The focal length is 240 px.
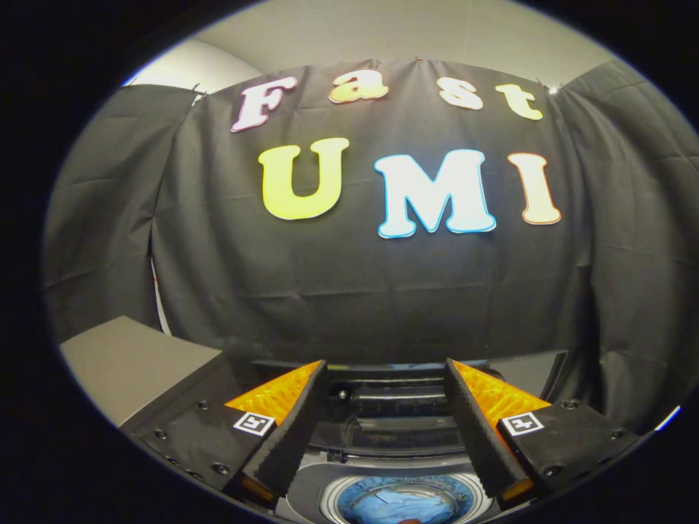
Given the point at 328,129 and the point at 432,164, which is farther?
the point at 328,129

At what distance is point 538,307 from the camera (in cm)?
57.7

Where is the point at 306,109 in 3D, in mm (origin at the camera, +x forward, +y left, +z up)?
(731, 201, 673)

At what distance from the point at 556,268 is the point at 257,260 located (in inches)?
39.15

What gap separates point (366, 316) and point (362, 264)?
18.6 cm

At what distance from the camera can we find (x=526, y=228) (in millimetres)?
578

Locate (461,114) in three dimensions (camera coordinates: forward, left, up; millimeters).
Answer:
(613, -356, 607)

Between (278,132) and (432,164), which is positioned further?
(278,132)

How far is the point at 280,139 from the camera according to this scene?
74.3 centimetres

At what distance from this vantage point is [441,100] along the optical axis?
0.626m

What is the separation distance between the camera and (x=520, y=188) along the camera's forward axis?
57.8 centimetres

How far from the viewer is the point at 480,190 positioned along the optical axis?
605 mm

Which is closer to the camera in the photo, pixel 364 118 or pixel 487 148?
pixel 487 148

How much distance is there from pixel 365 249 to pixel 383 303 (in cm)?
19.1

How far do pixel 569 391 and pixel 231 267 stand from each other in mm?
1371

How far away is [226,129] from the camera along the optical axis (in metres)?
0.735

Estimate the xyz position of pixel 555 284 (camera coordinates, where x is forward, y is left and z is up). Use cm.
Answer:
(55.9, -66.6, -7.7)

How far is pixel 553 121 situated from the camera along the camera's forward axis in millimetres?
529

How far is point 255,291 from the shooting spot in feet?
2.501

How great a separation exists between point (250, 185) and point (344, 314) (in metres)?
0.595

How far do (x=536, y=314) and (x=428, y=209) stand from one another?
53.5 cm
